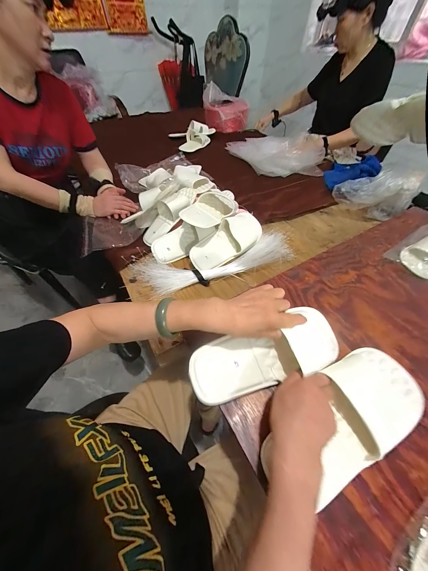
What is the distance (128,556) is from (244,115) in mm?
1781

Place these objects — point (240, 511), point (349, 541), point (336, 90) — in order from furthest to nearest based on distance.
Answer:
point (336, 90), point (240, 511), point (349, 541)

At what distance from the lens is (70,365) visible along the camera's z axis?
1.01 metres

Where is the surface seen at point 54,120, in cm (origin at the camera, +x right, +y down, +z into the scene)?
(-58.7, -60.7, 74.4)

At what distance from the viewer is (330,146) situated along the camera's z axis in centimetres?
109.9

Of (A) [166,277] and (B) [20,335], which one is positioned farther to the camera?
(A) [166,277]

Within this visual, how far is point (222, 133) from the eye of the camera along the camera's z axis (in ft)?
4.31

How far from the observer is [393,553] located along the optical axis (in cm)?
22.7

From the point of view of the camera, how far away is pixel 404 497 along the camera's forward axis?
256 mm

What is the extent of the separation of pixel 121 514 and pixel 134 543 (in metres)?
0.02

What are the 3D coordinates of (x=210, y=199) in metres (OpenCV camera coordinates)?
(-0.010, -0.274, 0.643)

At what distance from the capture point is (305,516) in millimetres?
194

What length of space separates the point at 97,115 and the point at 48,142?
1.35 meters

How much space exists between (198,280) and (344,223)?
0.59m

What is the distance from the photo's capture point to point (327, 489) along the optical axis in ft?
0.83

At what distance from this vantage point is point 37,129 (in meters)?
0.68

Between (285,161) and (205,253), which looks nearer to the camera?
(205,253)

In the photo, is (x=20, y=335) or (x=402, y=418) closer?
(x=20, y=335)

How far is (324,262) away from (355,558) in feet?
1.61

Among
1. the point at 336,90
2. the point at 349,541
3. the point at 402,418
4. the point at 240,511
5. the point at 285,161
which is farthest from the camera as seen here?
the point at 336,90

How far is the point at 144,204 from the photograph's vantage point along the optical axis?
0.63 metres

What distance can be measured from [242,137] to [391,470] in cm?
159.6

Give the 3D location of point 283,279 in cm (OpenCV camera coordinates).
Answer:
(16.6, -1.5, 48.3)
